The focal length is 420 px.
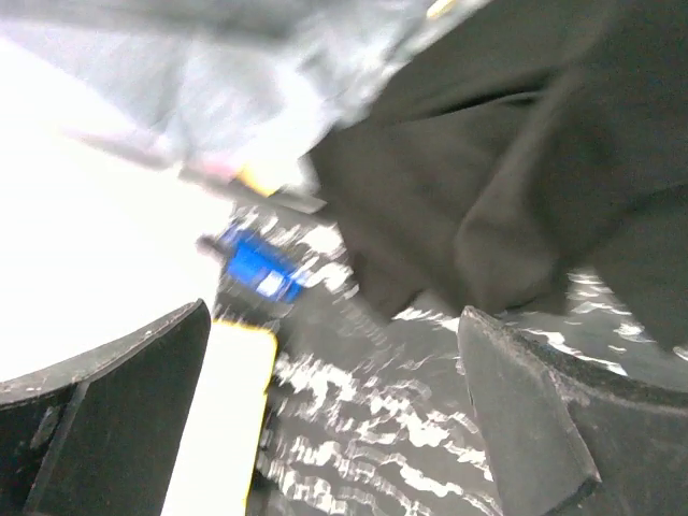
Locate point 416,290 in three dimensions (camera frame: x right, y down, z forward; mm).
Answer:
(85, 32, 449)

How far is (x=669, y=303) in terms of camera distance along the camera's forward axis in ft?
1.074

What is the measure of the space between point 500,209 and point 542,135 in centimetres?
6.5

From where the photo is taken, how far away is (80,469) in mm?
76

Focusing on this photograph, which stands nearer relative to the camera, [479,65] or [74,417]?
[74,417]

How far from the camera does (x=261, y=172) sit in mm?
500

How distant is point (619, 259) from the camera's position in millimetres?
340

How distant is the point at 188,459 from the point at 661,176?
593mm

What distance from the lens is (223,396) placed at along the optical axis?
0.537 m

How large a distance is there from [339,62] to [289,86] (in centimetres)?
5.6

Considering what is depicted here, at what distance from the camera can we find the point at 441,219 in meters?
0.401

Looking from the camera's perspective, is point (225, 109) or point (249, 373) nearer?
point (225, 109)

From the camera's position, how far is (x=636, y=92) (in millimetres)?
324

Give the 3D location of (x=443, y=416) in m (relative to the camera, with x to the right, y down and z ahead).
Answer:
(0.113, 0.164, 0.443)

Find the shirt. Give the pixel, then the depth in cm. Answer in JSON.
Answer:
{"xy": [516, 161], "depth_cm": 34.2}

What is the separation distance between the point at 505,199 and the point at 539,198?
2.7 cm

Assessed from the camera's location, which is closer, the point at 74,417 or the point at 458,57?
the point at 74,417

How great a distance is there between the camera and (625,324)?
1.175ft
